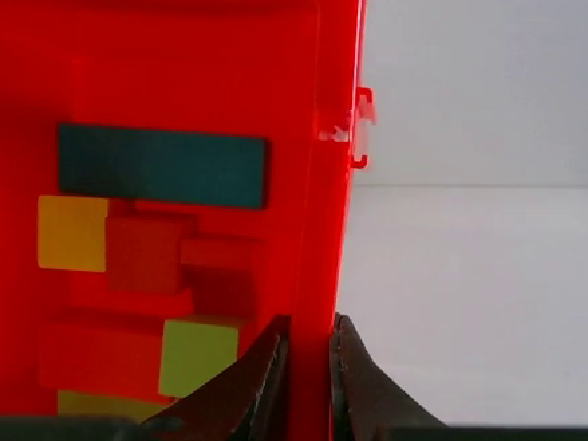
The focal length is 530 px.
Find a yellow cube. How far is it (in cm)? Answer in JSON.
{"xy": [70, 219], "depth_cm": 17.9}
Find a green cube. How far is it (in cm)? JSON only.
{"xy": [201, 343], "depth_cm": 18.3}
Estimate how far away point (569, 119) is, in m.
0.523
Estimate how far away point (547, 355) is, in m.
0.520
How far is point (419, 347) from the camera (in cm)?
55.2
